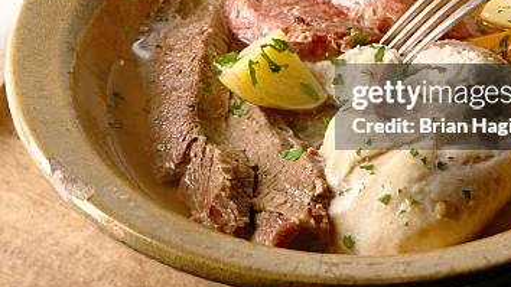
camera depth of the white chicken breast (centimeters)	66.5
camera depth of the boiled beef slice at (185, 84) (centimeters)	72.3
the boiled beef slice at (185, 84) distance from the white chicken breast at (432, 186) (centimeters)	11.4
